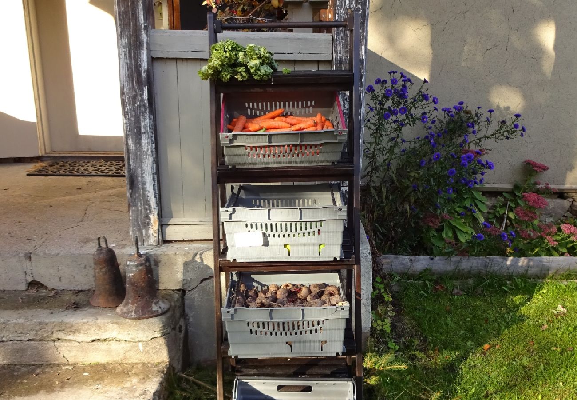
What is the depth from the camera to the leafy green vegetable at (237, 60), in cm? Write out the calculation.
Edge pixels: (207, 61), (277, 67)
Physical span across the view: about 32.9 cm
Span in pixels = sqrt((277 - 207)^2 + (67 - 61)^2) = 70 px
Focal length: about 480 px
Depth = focal length * physical span / span in pixels = 480 * 32.9 / 70 = 225.6 cm
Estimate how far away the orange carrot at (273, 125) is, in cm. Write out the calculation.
Edge pixels: (260, 125), (289, 124)
Physical span across the view: about 14.6 cm
Span in pixels = sqrt((289 - 260)^2 + (125 - 124)^2) = 29 px
Depth = focal length * physical span / span in pixels = 480 * 14.6 / 29 = 241.7 cm
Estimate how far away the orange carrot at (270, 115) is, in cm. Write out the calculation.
Edge pixels: (254, 121), (284, 109)
Physical span across the view: about 16.7 cm
Span in pixels = sqrt((284 - 254)^2 + (121 - 109)^2) = 32 px
Depth = focal length * physical span / span in pixels = 480 * 16.7 / 32 = 250.5 cm
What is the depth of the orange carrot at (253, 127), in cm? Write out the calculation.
Edge pixels: (244, 129), (265, 129)
Physical span across the view: about 10.3 cm
Span in pixels = 265 - 244 = 21 px
Depth = focal length * physical span / span in pixels = 480 * 10.3 / 21 = 235.4 cm
